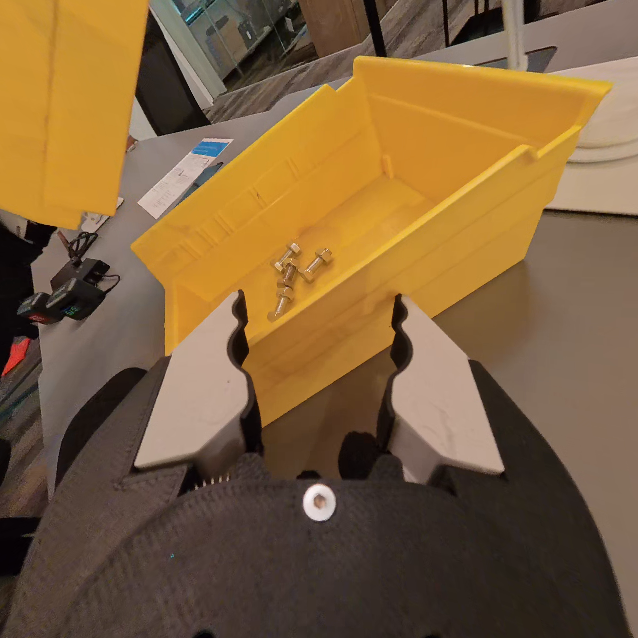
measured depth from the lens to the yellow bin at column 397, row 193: 275 mm
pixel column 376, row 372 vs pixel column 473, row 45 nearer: pixel column 376, row 372
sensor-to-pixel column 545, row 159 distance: 116 mm
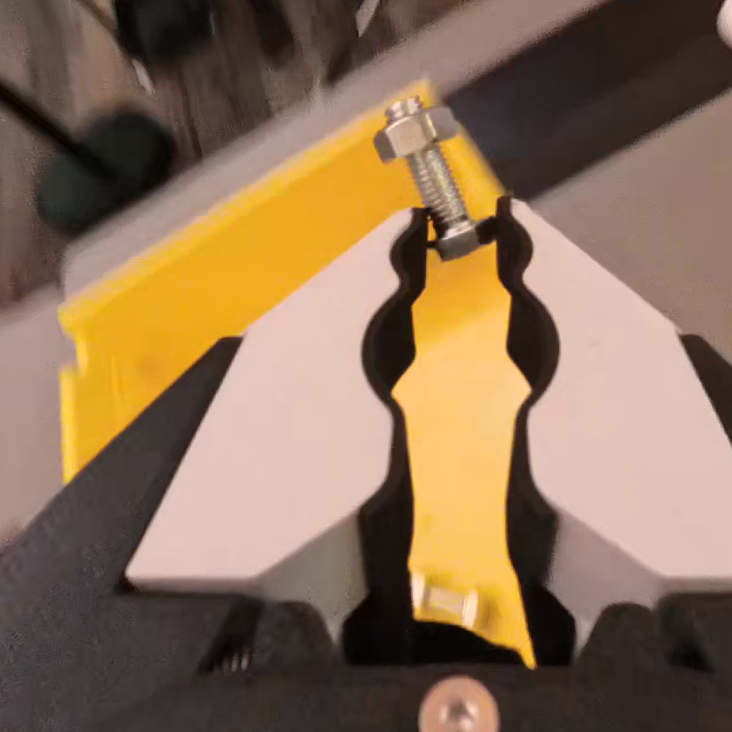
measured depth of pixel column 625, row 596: 65 mm
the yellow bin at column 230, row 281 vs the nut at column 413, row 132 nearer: the nut
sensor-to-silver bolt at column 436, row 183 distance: 138 mm
